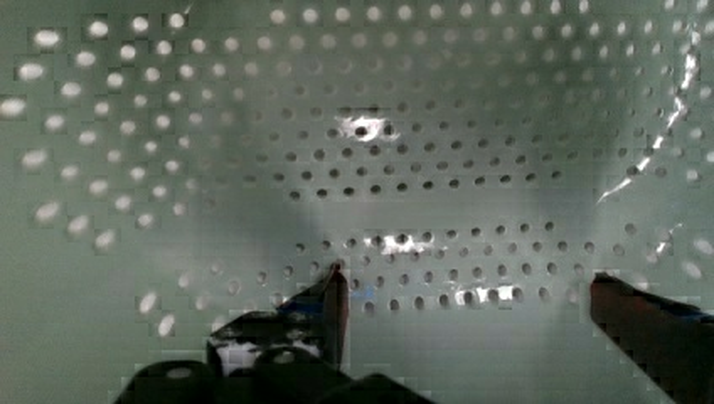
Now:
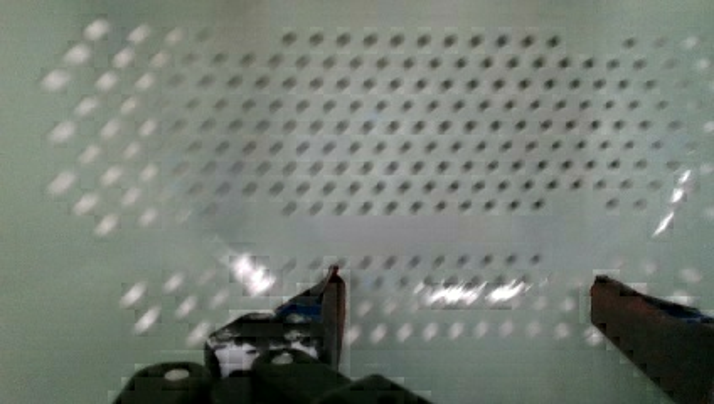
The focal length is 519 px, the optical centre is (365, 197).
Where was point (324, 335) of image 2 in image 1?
on the gripper
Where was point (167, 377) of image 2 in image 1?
on the gripper
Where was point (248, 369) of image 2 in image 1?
on the gripper
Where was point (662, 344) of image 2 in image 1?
on the gripper
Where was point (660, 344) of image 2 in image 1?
on the gripper
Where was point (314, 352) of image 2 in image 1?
on the gripper
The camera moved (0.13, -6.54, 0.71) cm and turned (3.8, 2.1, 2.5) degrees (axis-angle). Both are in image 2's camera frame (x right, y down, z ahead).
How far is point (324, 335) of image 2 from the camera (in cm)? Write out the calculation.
In image 1: it moves with the camera, so can't triangulate
Depth ≈ 11.5 cm
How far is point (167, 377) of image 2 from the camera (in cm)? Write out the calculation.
In image 1: it moves with the camera, so can't triangulate
Depth ≈ 9.7 cm
